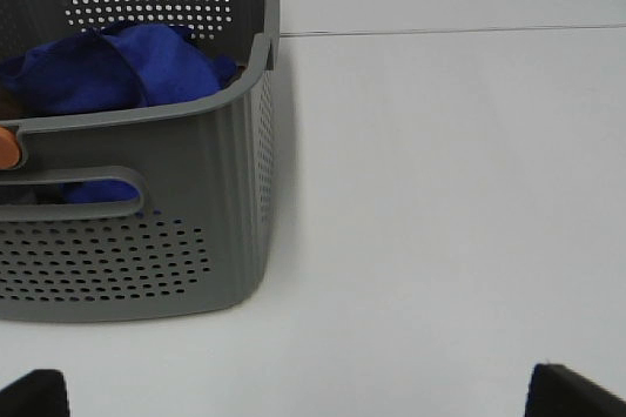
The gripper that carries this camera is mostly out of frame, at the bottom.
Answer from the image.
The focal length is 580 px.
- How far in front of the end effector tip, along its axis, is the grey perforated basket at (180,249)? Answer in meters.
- That'd be 0.24 meters.
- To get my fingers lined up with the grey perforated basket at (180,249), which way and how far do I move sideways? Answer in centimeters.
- 7 centimeters left, roughly.
